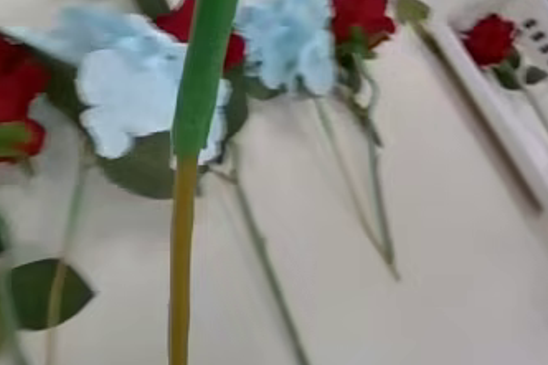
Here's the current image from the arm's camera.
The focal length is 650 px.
How wide do my fingers need to spread to hold the red bloom located at (492, 38)? Give it in inches. Just the number. -> 2.9
The blue flower located at (291, 38) — depth? Give it in inches. Just the number. -> 22.3
